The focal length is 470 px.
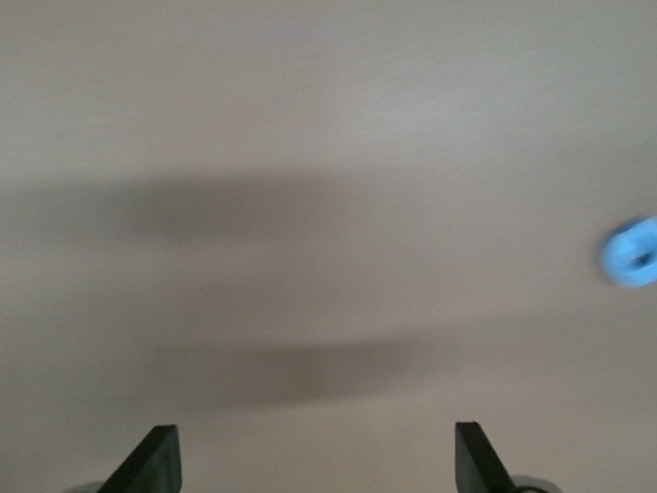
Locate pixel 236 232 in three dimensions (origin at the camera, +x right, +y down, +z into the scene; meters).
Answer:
(-0.045, -0.007, 0.231)

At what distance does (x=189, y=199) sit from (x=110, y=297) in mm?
65

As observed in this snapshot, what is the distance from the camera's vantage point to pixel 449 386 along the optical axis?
0.245 meters

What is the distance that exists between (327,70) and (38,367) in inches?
8.28

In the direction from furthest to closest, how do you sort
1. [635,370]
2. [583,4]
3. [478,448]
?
[635,370], [583,4], [478,448]

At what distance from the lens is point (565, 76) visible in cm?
21.6

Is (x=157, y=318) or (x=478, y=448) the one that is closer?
(x=478, y=448)

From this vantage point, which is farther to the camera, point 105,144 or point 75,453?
point 75,453

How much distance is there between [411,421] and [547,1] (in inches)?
8.55

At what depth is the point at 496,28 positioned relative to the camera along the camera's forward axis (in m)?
0.213

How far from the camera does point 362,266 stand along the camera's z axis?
9.20 inches

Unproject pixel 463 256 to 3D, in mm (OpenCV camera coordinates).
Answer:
(68, 5, 232)

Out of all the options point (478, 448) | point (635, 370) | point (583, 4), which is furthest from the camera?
point (635, 370)

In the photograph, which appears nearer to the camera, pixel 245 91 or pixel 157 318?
pixel 245 91

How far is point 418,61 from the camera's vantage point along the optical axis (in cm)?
21.6

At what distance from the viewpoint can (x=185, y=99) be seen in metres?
0.220

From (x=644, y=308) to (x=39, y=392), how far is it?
32.1cm

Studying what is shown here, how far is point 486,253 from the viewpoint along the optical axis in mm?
232

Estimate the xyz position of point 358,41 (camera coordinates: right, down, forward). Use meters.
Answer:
(0.014, -0.093, 0.215)

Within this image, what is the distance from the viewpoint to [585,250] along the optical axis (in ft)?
0.756

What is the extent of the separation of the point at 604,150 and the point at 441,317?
114mm

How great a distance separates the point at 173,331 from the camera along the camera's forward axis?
0.241m

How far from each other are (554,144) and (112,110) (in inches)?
8.25
